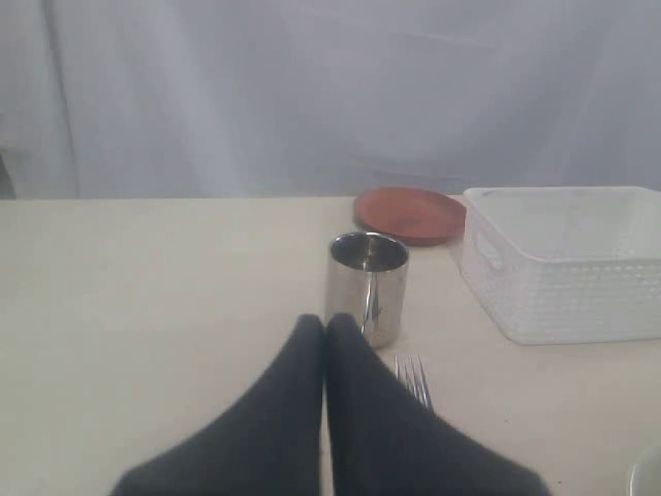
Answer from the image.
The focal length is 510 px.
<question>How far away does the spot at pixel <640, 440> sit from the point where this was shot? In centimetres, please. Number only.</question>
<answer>36.9</answer>
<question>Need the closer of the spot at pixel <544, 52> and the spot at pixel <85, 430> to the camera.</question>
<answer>spot at pixel <85, 430></answer>
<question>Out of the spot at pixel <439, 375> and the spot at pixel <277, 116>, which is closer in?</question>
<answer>spot at pixel <439, 375></answer>
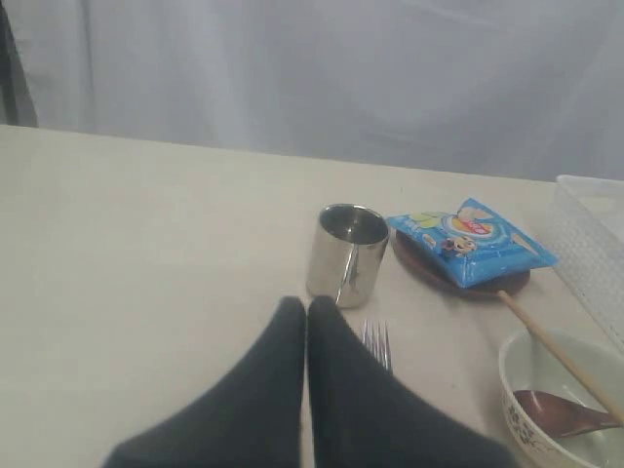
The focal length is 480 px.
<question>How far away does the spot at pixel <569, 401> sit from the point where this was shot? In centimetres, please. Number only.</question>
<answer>36.6</answer>
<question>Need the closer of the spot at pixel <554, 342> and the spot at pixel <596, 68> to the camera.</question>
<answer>spot at pixel <554, 342></answer>
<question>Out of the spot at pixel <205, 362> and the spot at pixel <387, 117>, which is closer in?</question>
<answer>spot at pixel <205, 362></answer>
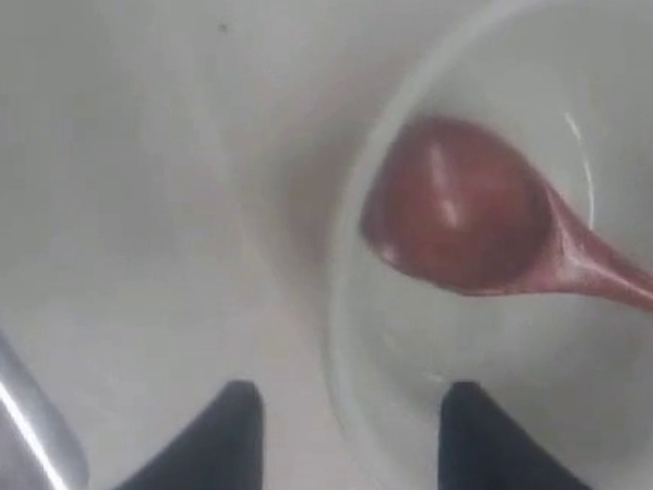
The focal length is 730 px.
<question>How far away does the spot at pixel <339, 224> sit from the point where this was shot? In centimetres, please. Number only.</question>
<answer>18.1</answer>
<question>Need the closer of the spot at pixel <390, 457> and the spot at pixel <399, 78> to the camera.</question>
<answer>spot at pixel <399, 78></answer>
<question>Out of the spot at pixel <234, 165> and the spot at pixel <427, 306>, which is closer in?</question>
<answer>spot at pixel <234, 165></answer>
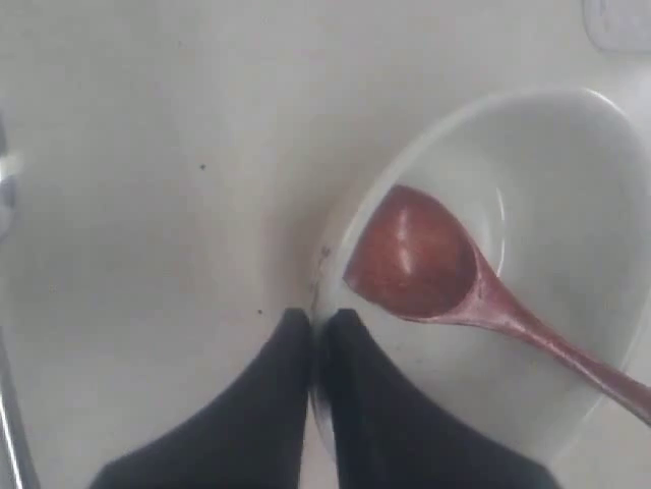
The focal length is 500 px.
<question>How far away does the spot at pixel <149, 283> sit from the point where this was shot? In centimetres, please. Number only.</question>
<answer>14.8</answer>
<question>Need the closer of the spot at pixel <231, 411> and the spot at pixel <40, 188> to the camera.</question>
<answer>spot at pixel <231, 411></answer>
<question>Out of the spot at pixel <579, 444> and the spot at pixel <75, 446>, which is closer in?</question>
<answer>spot at pixel <75, 446></answer>
